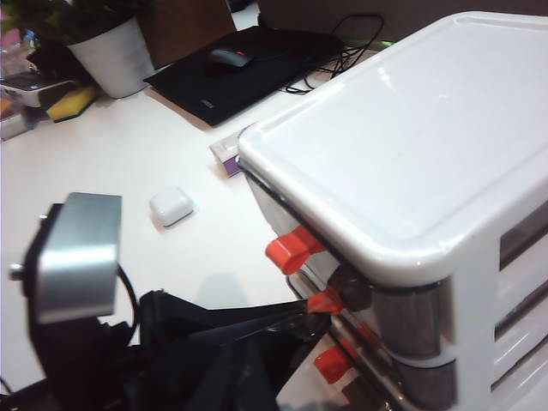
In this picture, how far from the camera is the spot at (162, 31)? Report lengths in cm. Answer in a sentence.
Seen from the camera, the spot at (162, 31) lies at a depth of 92.5 centimetres.
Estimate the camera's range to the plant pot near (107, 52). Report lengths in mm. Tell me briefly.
The plant pot near (107, 52) sits 833 millimetres from the camera.
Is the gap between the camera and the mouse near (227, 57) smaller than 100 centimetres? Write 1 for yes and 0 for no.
1
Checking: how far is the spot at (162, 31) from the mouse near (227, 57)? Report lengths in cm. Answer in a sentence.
distance from the spot at (162, 31) to the mouse near (227, 57) is roughly 30.6 centimetres
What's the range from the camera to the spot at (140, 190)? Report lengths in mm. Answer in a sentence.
Measured from the camera, the spot at (140, 190) is 536 millimetres away.
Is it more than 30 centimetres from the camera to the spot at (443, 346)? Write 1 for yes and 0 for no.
0
